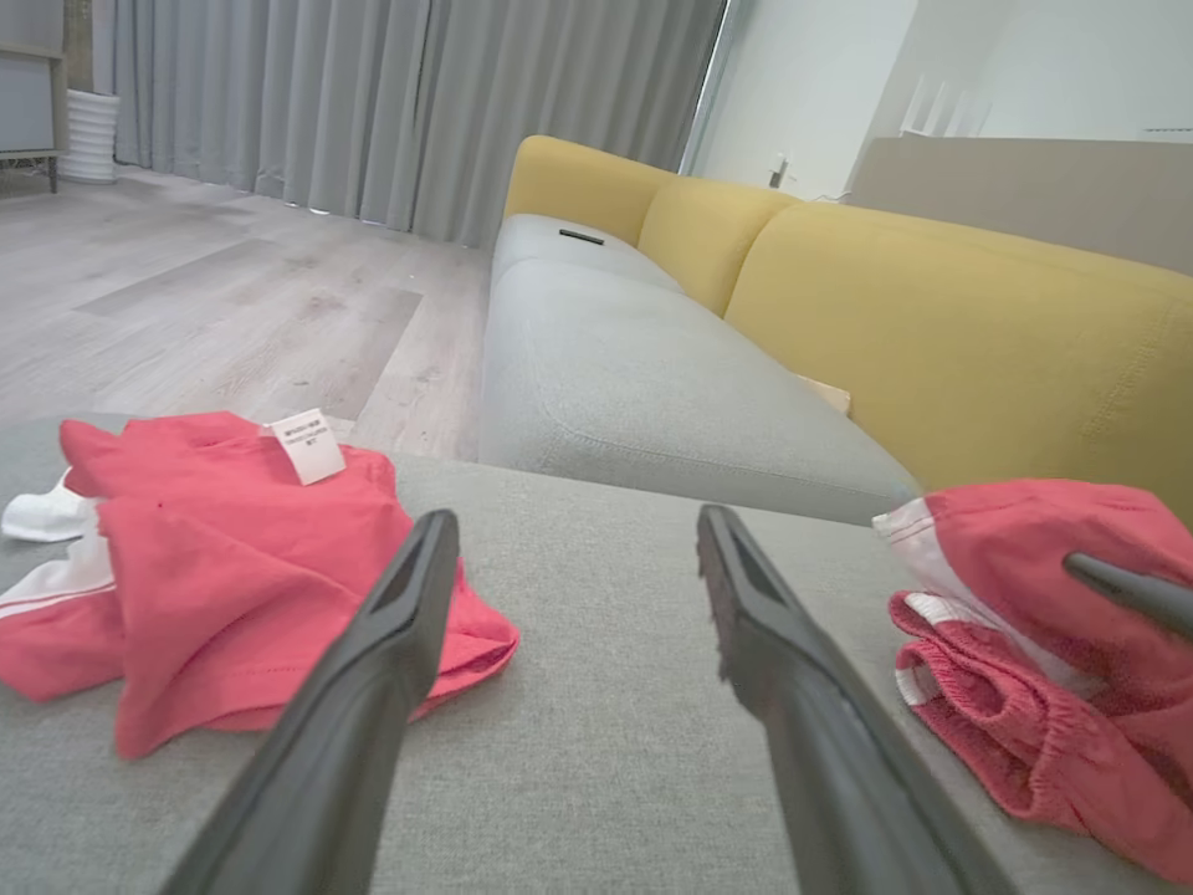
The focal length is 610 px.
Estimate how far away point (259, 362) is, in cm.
141.0
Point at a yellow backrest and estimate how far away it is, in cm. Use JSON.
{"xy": [1034, 358], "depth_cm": 74.5}
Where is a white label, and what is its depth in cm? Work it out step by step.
Location: (305, 433)
Opposite edges: (292, 415), (325, 476)
Apparent size = √((325 − 292)² + (476 − 415)²) = 69 px
Physical size ≈ 3.4 cm
Depth = focal length × physical size ÷ apparent size = 610 × 3.4 ÷ 69 = 30.1 cm
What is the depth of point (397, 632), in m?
0.078
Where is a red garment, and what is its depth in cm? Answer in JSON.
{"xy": [1111, 737], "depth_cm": 25.1}
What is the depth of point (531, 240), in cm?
185.6
